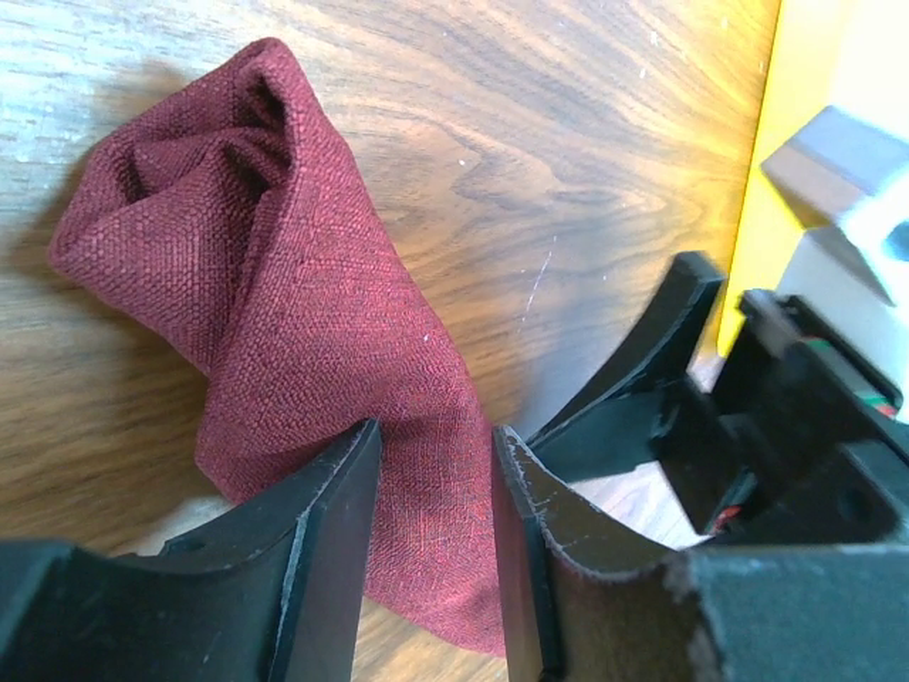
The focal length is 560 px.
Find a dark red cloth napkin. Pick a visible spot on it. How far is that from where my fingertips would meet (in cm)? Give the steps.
Where the fingertips would meet: at (433, 437), depth ≈ 14.8 cm
Dark red cloth napkin: at (219, 220), depth ≈ 10.4 cm
Forward = object depth − fingertip depth = 10.4 − 14.8 = -4.4 cm
Right of the fingertips ≈ -3.8 cm
Down from the fingertips ≈ -4.8 cm
Distance = √(forward² + right² + down²) = √((-4.4)² + (-3.8)² + (-4.8)²) = 7.5 cm
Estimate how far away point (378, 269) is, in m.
0.129
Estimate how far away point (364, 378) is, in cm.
13.2
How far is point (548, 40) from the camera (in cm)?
20.5
